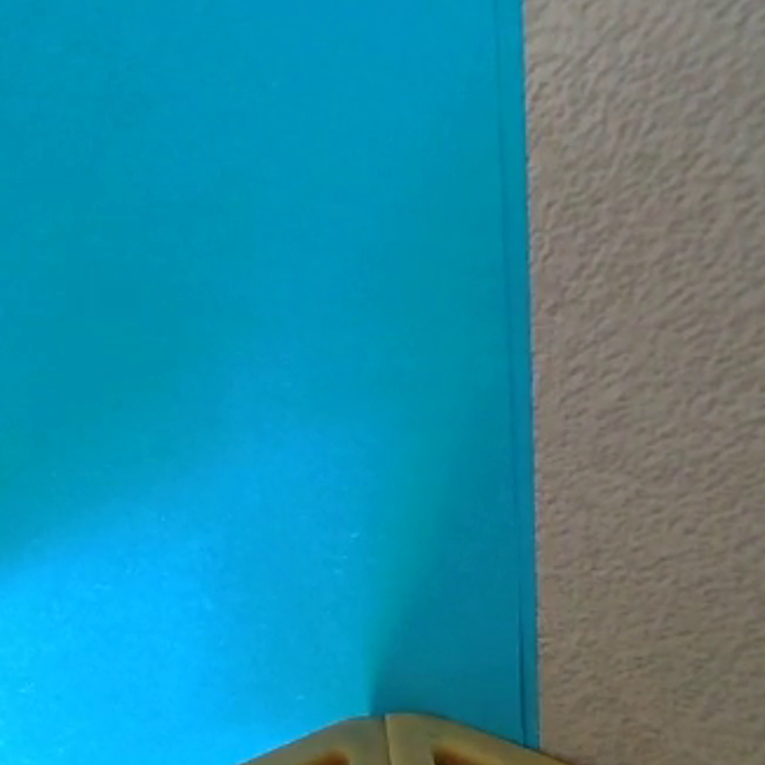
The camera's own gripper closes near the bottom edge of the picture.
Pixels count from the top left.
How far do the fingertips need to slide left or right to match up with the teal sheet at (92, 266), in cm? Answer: Estimate: 2.8 cm left.
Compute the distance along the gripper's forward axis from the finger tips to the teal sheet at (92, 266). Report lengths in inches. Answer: That'd be 0.5 in.
